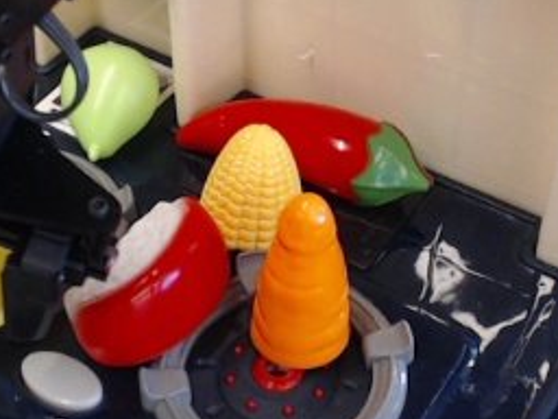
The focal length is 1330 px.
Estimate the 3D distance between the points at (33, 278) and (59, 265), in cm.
0.8
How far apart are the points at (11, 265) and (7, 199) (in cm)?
2.0
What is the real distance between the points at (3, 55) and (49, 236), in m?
0.07
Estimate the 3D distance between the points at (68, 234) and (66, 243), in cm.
0.3
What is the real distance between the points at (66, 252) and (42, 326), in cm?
3.5
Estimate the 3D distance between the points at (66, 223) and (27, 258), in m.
0.02
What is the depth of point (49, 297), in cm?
36.4
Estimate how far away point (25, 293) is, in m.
0.37
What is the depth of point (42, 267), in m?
0.35
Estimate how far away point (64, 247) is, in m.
0.36
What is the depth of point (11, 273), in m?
0.36
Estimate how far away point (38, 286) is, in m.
0.36
